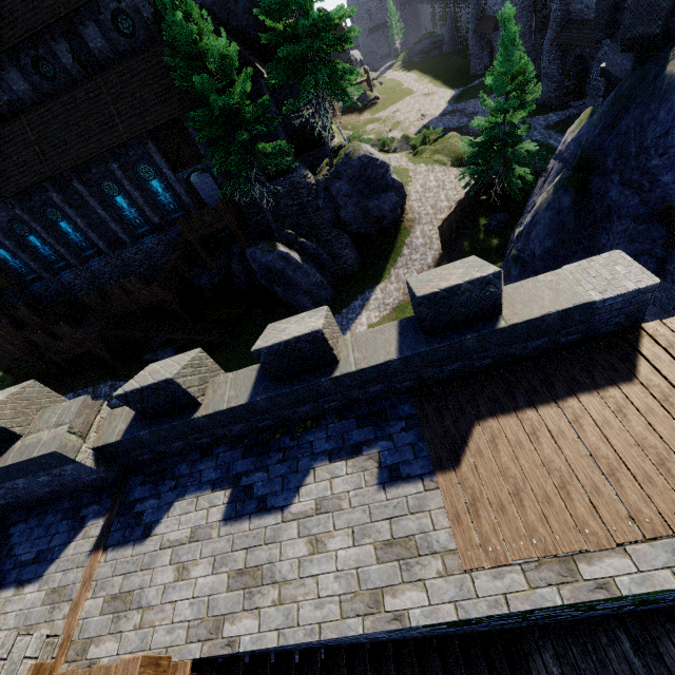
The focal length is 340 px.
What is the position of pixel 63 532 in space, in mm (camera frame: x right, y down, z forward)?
(-5943, 4225, 7328)

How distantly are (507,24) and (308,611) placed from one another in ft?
85.8

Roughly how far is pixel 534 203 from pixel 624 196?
246 inches

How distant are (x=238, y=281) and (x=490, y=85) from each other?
21.3 meters

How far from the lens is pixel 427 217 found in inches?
1012

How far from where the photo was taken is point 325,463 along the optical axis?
627cm

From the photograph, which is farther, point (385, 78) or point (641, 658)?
point (385, 78)

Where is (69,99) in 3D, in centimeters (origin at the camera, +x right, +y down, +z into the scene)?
(-1661, -1472, 2089)

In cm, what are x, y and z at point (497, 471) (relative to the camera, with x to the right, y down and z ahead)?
(245, 206, 518)

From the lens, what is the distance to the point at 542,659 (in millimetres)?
5688

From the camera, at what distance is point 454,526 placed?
4.89 metres

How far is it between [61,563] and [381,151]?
39517 millimetres

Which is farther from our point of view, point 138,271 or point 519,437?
point 138,271

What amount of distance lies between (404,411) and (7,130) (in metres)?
31.0

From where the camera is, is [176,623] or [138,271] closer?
[176,623]

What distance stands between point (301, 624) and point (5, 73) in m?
32.9

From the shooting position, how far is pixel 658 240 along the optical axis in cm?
1365

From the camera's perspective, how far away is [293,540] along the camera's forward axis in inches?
219

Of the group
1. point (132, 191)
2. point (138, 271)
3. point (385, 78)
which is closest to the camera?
point (132, 191)

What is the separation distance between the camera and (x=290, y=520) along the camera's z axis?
5.82m

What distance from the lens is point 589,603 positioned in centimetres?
422

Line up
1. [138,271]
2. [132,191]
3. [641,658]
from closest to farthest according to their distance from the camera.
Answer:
1. [641,658]
2. [132,191]
3. [138,271]

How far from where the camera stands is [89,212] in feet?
80.2
